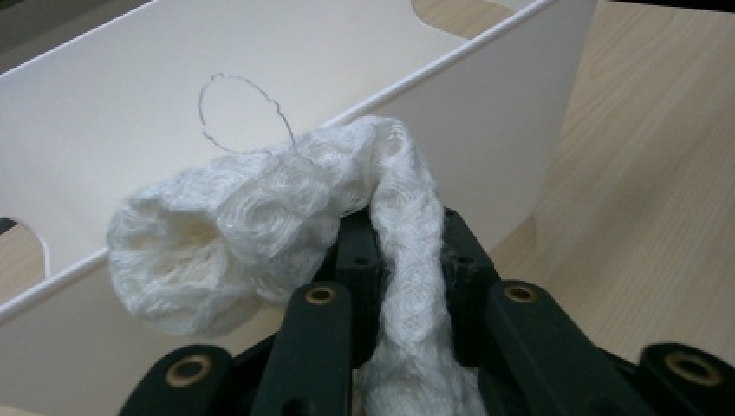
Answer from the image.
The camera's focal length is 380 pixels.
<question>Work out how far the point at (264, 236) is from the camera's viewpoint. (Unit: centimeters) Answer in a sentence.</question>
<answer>The point at (264, 236) is at a depth of 8.1 cm.</answer>
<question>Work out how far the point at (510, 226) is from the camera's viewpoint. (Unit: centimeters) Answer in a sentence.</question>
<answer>The point at (510, 226) is at a depth of 22.9 cm.</answer>
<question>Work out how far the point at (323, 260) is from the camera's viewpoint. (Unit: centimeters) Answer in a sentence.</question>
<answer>The point at (323, 260) is at a depth of 9.0 cm.</answer>
